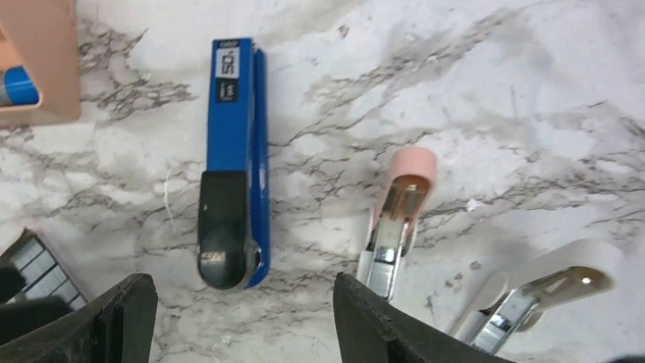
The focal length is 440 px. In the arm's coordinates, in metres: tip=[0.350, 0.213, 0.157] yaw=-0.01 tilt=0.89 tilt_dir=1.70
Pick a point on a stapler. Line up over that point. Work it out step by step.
Stapler: at (232, 235)
Going straight down, the gripper lands at: (291, 258)
Offset right in the picture ≈ -0.023 m
Offset up in the picture ≈ 0.016 m
Picture right, in the arm's axes = (cos(yaw), sin(yaw)) = (cos(-0.01), sin(-0.01)) = (1.000, -0.010)
Picture up, in the arm's axes = (-sin(yaw), cos(yaw)) = (0.010, 1.000)
Move = offset right * picture right + offset up * picture up = -0.023 * (1.000, -0.010) + 0.016 * (0.010, 1.000) = (-0.023, 0.016) m
New position = tip + move = (0.350, 0.213) + (-0.023, 0.016) = (0.327, 0.229) m
Distance to move = sqrt((-0.023)^2 + 0.016^2) = 0.028 m
Lined up before moving (within 0.02 m)? 0.028 >= 0.02, so no
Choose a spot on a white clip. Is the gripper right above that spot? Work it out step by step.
White clip: at (572, 273)
Going straight down, the gripper lands at: (291, 258)
Offset right in the picture ≈ 0.139 m
Offset up in the picture ≈ -0.005 m
Picture right, in the arm's axes = (cos(yaw), sin(yaw)) = (cos(-0.01), sin(-0.01)) = (1.000, -0.010)
Picture up, in the arm's axes = (-sin(yaw), cos(yaw)) = (0.010, 1.000)
Move = offset right * picture right + offset up * picture up = 0.139 * (1.000, -0.010) + (-0.005) * (0.010, 1.000) = (0.139, -0.006) m
New position = tip + move = (0.350, 0.213) + (0.139, -0.006) = (0.489, 0.207) m
Distance to move = sqrt(0.139^2 + (-0.006)^2) = 0.139 m
Lined up (within 0.02 m)? 0.139 >= 0.02, so no
